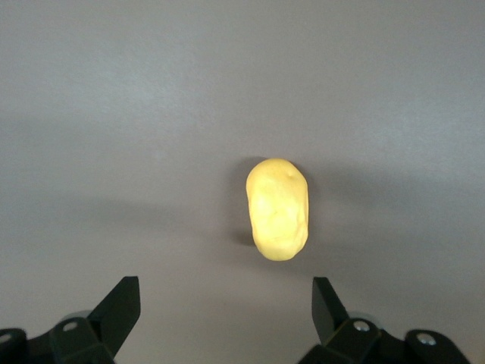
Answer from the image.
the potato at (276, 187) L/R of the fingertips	Right
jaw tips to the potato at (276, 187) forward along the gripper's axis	94 mm
